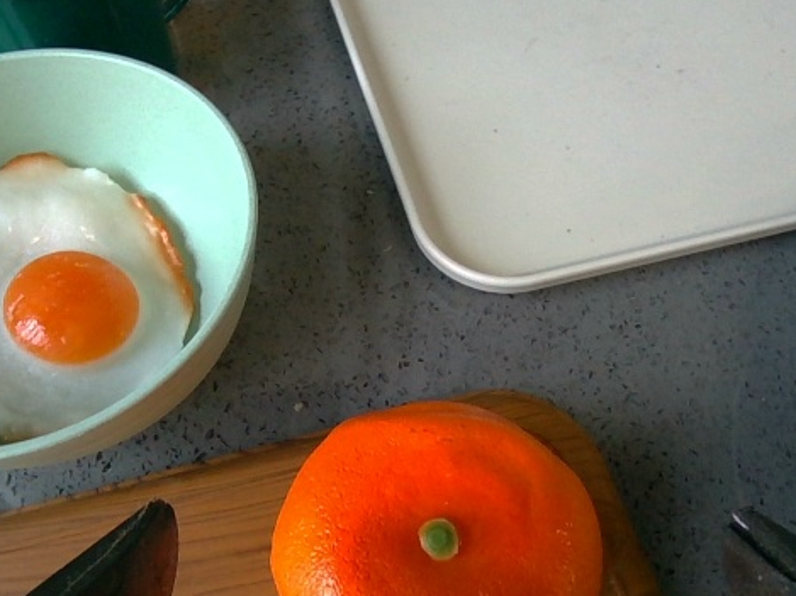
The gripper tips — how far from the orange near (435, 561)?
Around 31 millimeters.

